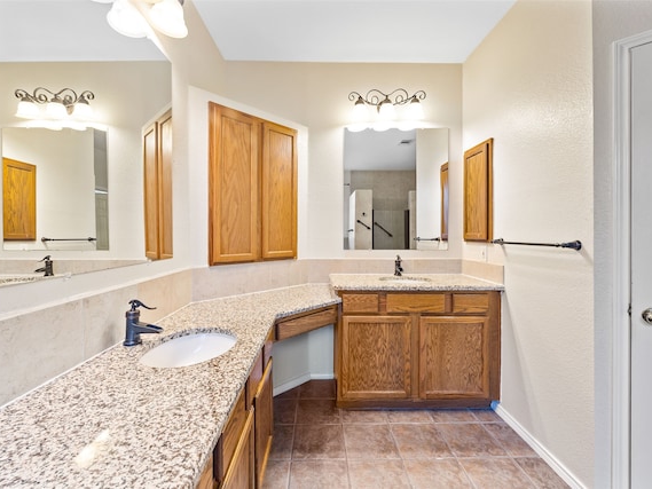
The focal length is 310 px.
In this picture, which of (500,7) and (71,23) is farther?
(500,7)

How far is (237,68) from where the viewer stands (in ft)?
8.31

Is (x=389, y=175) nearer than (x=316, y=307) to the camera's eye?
No

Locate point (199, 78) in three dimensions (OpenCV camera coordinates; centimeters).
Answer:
(-84, -111, 208)

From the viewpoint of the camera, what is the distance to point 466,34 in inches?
90.5

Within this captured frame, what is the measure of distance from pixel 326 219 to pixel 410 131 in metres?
1.04

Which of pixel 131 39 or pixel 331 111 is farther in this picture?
pixel 331 111

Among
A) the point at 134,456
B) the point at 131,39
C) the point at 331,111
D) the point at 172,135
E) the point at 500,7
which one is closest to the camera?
the point at 134,456

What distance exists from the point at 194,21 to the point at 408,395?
113 inches

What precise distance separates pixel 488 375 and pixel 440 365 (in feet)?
1.11

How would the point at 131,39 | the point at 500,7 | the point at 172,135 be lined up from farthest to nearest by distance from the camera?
1. the point at 500,7
2. the point at 172,135
3. the point at 131,39

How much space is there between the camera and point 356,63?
2.63 metres

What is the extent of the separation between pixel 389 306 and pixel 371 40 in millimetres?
1950

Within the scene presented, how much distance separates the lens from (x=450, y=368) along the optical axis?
2.22m

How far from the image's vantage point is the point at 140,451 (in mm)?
609

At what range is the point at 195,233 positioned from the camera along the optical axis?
199 centimetres

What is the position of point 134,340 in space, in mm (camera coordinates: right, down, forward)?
(-744, 374, 1204)

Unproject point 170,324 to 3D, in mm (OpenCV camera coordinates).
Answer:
(-751, 386, 1495)

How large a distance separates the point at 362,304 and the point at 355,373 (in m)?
0.49

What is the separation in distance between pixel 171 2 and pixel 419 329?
89.0 inches

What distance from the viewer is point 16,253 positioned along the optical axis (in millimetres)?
841

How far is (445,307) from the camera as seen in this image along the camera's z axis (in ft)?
7.27

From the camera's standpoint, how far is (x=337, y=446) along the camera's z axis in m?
1.87
